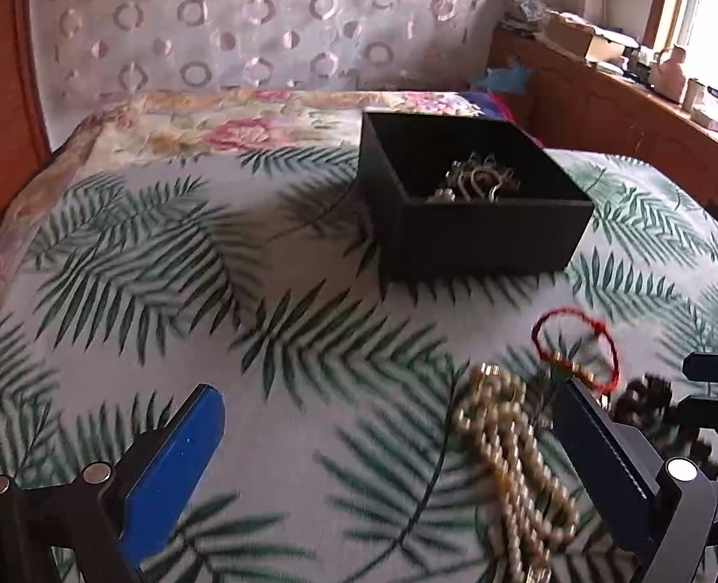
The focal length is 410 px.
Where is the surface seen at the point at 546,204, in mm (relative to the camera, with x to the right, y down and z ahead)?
(105, -48, 210)

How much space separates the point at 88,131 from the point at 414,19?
1.622 metres

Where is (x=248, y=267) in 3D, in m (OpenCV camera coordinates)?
(-0.067, -0.014, 0.240)

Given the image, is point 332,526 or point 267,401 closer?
point 332,526

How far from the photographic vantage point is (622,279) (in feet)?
0.839

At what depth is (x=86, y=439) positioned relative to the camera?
15.1 centimetres

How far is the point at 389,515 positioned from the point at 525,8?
2302mm

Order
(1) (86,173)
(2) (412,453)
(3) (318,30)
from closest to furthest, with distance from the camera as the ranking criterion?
(2) (412,453)
(1) (86,173)
(3) (318,30)

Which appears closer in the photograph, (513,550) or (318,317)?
(513,550)

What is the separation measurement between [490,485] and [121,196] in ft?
1.069

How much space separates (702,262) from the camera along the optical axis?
283 millimetres

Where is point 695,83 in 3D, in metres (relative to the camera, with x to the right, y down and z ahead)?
(1.297, -0.799, 1.027)

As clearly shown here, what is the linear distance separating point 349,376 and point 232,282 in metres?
0.090

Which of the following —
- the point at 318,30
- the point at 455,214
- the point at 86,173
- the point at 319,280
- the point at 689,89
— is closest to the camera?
the point at 455,214

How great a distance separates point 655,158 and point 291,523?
1.584m

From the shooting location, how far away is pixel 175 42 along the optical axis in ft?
5.068

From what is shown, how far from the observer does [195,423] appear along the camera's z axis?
95mm

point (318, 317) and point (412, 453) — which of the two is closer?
point (412, 453)

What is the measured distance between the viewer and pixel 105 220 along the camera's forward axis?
0.265 meters

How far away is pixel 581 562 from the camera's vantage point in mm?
125

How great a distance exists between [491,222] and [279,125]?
1025 mm

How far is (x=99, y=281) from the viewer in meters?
0.221

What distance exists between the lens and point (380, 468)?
0.159 m
